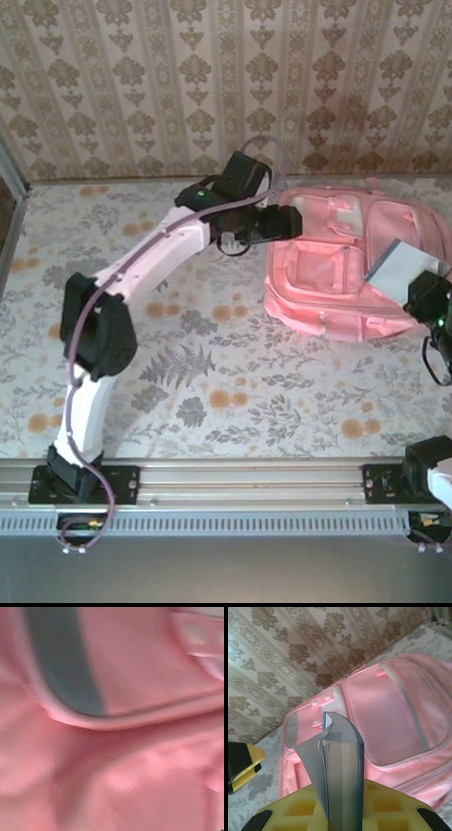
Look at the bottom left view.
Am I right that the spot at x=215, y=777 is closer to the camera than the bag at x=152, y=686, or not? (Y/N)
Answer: N
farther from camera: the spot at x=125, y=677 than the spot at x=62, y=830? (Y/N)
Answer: Y
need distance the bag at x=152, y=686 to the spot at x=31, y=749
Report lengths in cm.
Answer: 6.6 cm
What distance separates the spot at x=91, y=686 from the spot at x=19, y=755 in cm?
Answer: 4.3 cm
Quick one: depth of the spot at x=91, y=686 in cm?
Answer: 15.4 cm
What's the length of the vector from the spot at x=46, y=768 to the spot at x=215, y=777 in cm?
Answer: 10.1 cm
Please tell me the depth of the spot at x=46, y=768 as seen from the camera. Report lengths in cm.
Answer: 14.6 cm
